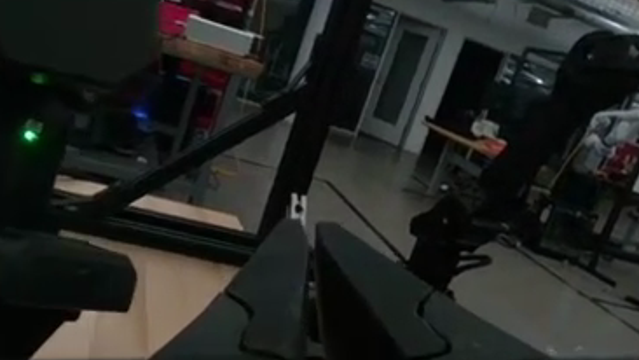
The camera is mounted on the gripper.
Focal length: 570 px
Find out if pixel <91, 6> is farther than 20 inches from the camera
No.
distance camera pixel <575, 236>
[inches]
Estimated at 188 inches.
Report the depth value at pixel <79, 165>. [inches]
The depth is 98 inches.
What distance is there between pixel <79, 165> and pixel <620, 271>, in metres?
Estimated: 4.38 metres.
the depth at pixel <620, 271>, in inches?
It's about 194 inches away.
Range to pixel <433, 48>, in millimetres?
Depth: 5291 millimetres.
